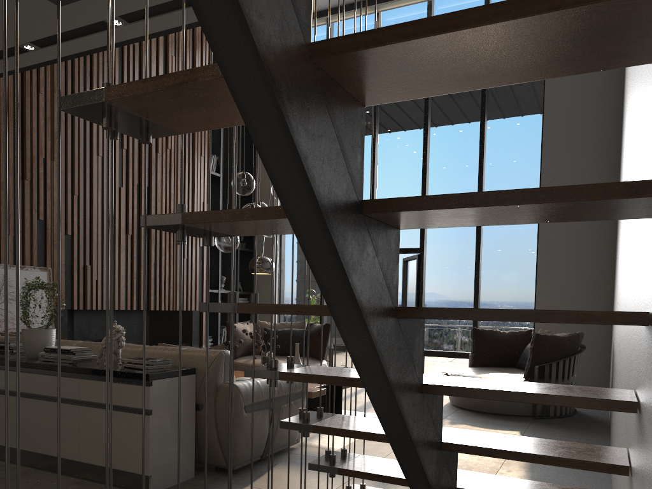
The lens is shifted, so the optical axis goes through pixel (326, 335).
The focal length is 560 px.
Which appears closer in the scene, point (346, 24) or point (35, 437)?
point (35, 437)

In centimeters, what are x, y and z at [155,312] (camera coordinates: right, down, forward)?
(-246, -33, 806)

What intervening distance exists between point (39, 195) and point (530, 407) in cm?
563

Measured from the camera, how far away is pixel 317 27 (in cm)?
941

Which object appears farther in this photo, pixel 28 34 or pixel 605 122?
pixel 605 122

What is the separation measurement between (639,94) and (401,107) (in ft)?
23.0

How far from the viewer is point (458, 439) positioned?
6.21 feet

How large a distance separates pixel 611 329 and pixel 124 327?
6.53 meters

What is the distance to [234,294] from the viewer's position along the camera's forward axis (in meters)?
1.68

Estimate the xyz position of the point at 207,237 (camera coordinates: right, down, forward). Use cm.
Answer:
(-33, -27, 156)

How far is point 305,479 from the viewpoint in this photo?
215 cm

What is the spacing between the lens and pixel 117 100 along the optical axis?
116cm

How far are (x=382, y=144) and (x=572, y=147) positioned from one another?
2860 mm

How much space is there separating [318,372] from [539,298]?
663 cm

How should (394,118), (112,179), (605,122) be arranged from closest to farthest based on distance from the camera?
(112,179)
(605,122)
(394,118)

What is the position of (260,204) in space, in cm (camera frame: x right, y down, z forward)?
(-69, -136, 582)

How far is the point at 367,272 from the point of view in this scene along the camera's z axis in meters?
1.21

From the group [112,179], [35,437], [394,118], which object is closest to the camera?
[112,179]

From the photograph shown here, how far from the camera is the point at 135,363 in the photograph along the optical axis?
3.37 m

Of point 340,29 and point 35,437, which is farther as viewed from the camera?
point 340,29

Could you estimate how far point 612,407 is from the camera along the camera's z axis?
55.3 inches

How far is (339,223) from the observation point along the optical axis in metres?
1.07

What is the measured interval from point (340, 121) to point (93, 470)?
3.04m
